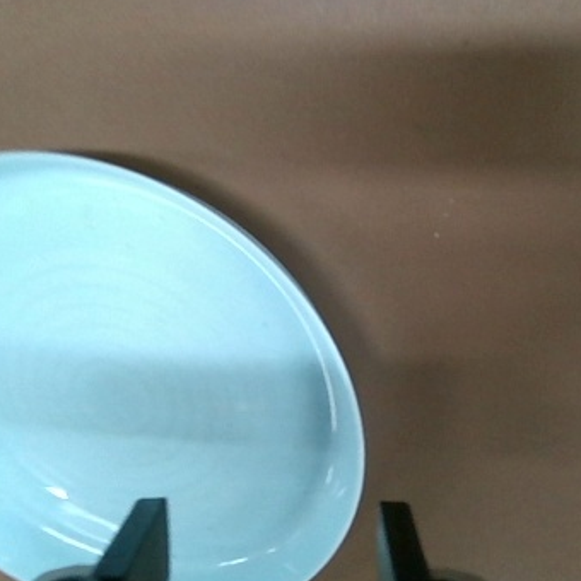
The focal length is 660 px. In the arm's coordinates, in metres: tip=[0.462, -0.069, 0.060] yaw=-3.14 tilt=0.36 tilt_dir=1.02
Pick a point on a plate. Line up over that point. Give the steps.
Plate: pixel (70, 346)
Spot straight below the gripper: (322, 403)
Offset right in the picture ~ -0.090 m
Offset up in the picture ~ 0.011 m
Picture right, in the arm's axes = (cos(yaw), sin(yaw)) = (cos(-3.14), sin(-3.14)) = (-1.000, -0.002)
Picture up, in the arm's axes = (-sin(yaw), cos(yaw)) = (0.002, -1.000)
Move = offset right * picture right + offset up * picture up = -0.090 * (-1.000, -0.002) + 0.011 * (0.002, -1.000) = (0.090, -0.011) m
Goal = tip + move = (0.462, -0.069) + (0.090, -0.011) = (0.552, -0.080) m
Length of the move = sqrt(0.090**2 + (-0.011)**2) = 0.091 m
Lined up to begin with (within 0.02 m)? 0.091 >= 0.02, so no
